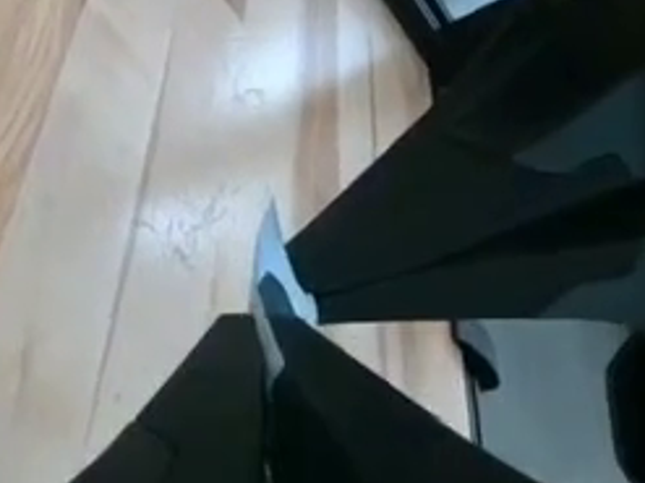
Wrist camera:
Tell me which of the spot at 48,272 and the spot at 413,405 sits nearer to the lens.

the spot at 413,405

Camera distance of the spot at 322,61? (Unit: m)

0.481 m

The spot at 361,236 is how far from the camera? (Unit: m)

0.132 m

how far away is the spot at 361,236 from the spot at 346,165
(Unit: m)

0.330 m

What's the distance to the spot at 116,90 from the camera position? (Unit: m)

0.288 m

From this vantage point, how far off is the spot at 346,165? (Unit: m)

0.459 m

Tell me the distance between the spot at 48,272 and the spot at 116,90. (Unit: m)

0.087 m

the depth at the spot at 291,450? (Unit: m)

0.088 m

